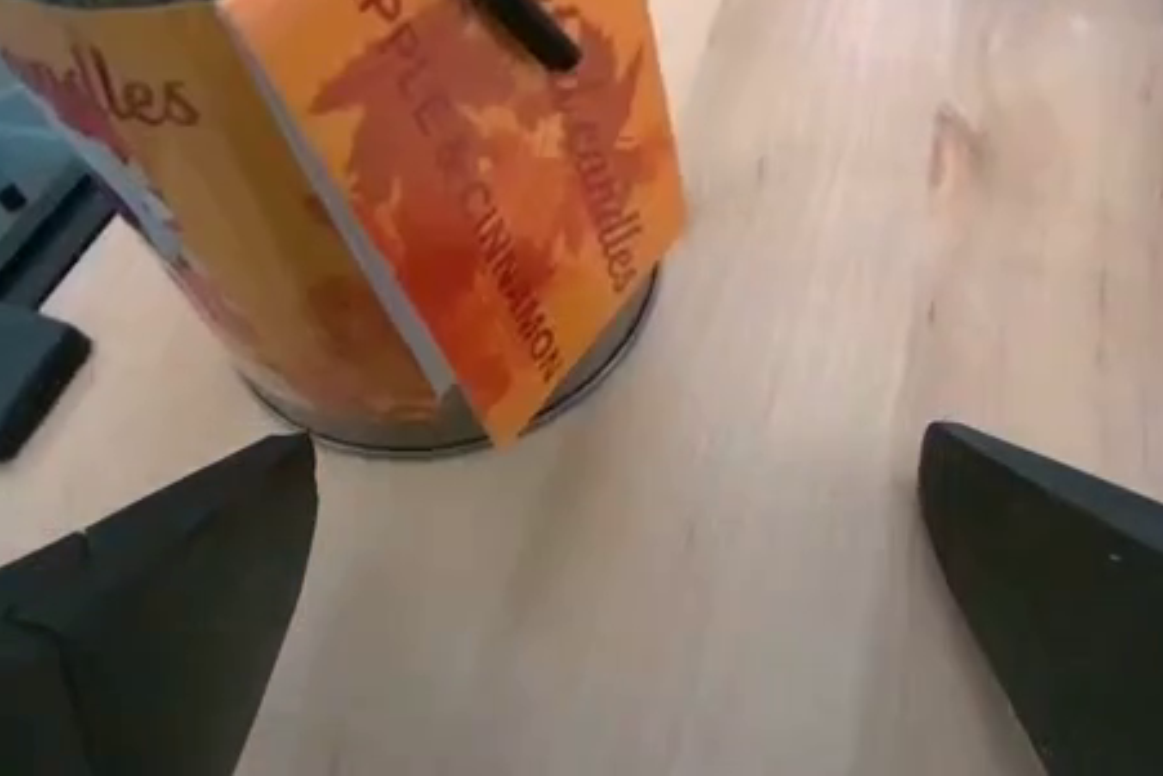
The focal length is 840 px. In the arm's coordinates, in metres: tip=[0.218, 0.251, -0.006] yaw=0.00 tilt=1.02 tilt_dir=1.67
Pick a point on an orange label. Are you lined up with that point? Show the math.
Orange label: at (475, 155)
Spot straight below the gripper: (628, 457)
Offset right in the picture ≈ -0.009 m
Offset up in the picture ≈ 0.000 m
Picture right, in the arm's axes = (cos(yaw), sin(yaw)) = (cos(0.00), sin(0.00)) = (1.000, 0.000)
Picture up, in the arm's axes = (-sin(yaw), cos(yaw)) = (0.000, 1.000)
Move = offset right * picture right + offset up * picture up = -0.009 * (1.000, 0.000) + 0.000 * (0.000, 1.000) = (-0.009, 0.000) m
Target = tip + move = (0.218, 0.251) + (-0.009, 0.000) = (0.209, 0.251) m
Distance to move = sqrt((-0.009)^2 + 0.000^2) = 0.009 m
Lined up (within 0.02 m)? 0.009 < 0.02, so yes
